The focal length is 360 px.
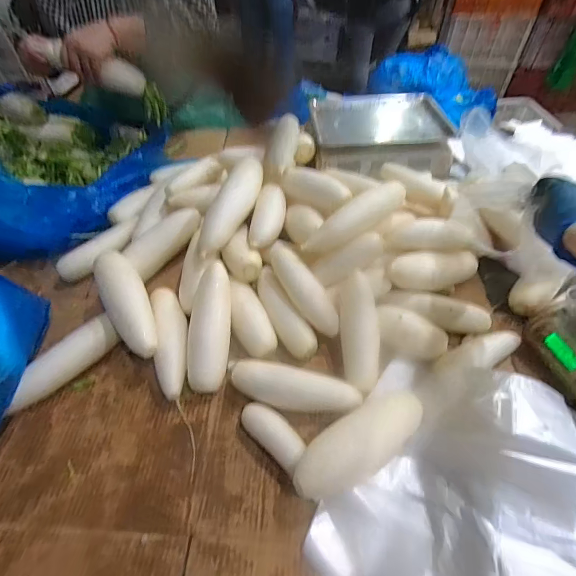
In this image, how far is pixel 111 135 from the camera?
101.5 cm

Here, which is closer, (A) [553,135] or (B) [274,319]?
(B) [274,319]

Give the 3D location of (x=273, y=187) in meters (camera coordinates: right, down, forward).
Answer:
(-0.030, -0.208, 0.734)

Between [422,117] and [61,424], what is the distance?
40.00 inches

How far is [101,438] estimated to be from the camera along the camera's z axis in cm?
54.8

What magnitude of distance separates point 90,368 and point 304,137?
0.66 m

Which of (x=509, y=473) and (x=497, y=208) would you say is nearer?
(x=509, y=473)

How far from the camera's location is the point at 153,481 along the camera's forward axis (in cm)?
50.8

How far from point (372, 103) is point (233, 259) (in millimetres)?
671

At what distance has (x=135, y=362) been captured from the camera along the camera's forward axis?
621 millimetres

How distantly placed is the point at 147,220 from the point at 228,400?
17.25 inches

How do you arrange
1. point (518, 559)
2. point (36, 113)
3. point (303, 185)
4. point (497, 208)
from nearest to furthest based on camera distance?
point (518, 559), point (497, 208), point (303, 185), point (36, 113)

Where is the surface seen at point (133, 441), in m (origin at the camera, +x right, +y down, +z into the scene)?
(-0.234, 0.233, 0.541)

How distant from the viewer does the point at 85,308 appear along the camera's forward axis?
70.0 centimetres

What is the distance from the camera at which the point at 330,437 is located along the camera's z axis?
18.65 inches

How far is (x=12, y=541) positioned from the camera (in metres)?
0.47

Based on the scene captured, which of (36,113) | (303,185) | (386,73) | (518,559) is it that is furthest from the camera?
(386,73)

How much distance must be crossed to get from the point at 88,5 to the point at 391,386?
111.6cm

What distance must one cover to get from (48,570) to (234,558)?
236mm

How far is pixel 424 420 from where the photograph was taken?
506 millimetres

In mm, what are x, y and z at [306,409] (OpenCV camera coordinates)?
(27, 178, 523)

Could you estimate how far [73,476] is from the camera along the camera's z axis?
20.30 inches

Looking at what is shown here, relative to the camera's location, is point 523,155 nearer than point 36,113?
Yes
